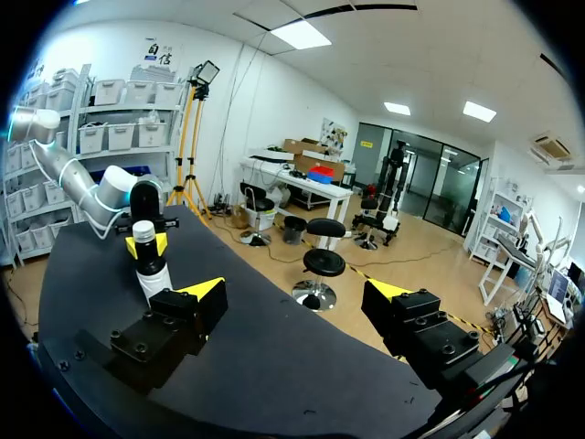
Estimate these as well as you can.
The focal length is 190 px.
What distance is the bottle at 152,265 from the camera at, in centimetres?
24.0
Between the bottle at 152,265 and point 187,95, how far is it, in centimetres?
190.4
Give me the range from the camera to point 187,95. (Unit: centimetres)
137.8
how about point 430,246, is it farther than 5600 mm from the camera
Nope.
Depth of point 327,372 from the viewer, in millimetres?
260
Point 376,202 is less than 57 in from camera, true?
Nope.
